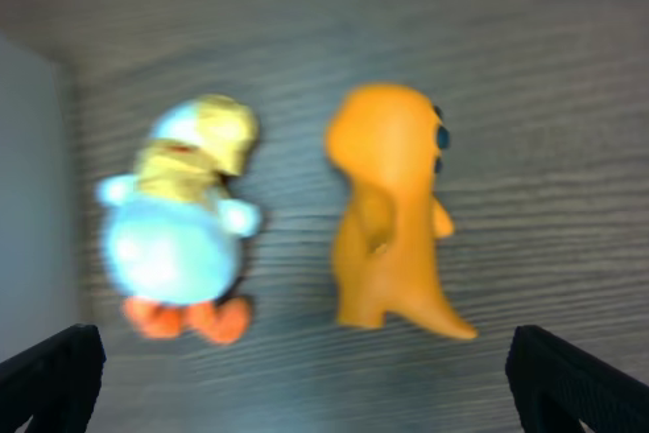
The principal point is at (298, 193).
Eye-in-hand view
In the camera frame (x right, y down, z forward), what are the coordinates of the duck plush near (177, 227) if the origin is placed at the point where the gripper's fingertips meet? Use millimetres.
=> (-62, -17, 126)
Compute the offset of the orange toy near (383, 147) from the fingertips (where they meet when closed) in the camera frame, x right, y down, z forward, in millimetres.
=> (44, -59, 124)
